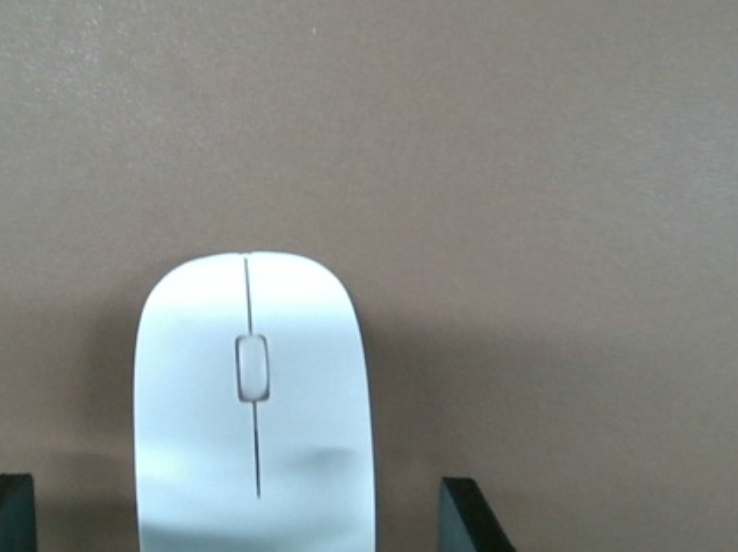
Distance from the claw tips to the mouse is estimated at 0.5 inches.
